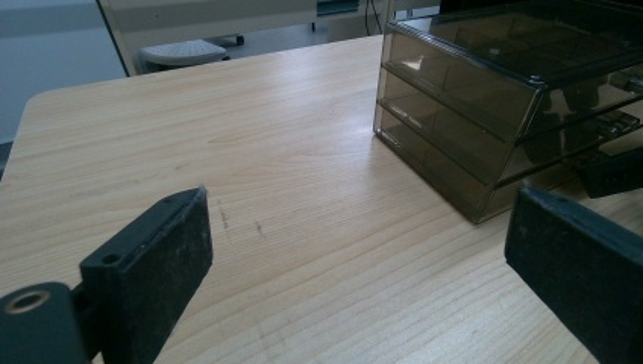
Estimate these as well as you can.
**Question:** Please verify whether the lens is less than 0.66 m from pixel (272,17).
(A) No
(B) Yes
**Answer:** A

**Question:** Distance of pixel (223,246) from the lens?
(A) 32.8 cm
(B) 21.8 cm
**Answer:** B

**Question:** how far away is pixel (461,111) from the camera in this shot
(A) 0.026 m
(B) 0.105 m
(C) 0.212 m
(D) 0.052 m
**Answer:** C

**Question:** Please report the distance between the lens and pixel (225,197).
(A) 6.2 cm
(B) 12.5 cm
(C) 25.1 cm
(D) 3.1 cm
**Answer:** C

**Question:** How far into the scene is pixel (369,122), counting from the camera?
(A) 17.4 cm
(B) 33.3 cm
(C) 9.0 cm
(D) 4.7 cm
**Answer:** B

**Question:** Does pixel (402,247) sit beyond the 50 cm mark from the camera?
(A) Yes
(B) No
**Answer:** B

